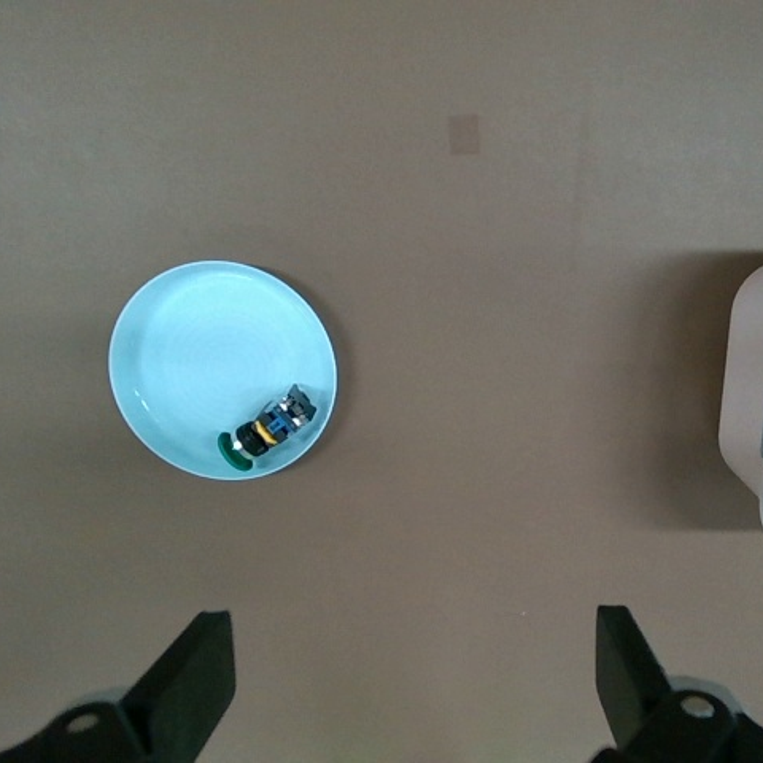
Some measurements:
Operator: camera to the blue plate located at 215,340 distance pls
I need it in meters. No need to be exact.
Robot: Somewhere near 0.52 meters.
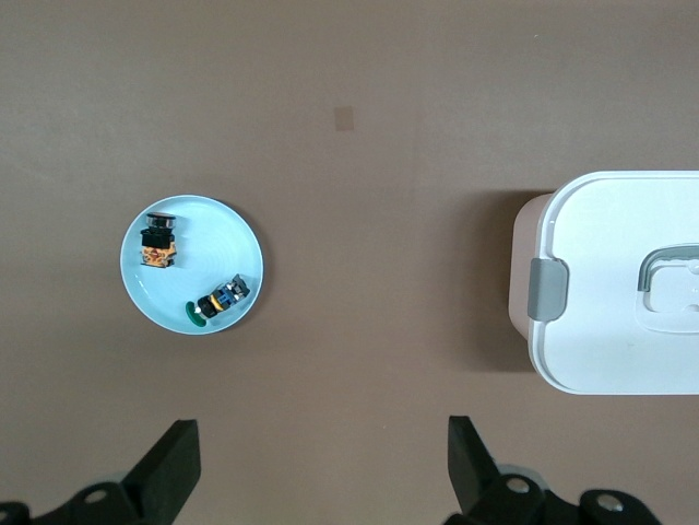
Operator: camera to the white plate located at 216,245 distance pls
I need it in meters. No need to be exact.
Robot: Somewhere near 0.57 meters.
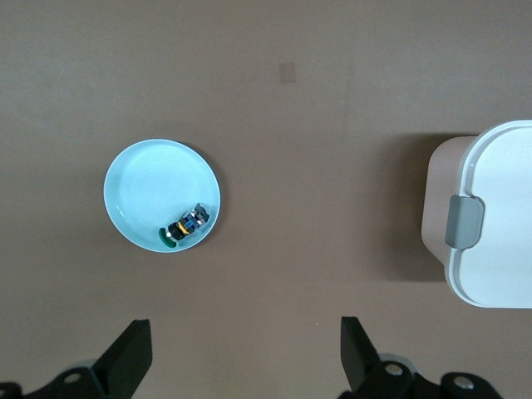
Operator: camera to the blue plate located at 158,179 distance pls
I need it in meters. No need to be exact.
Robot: Somewhere near 0.52 meters.
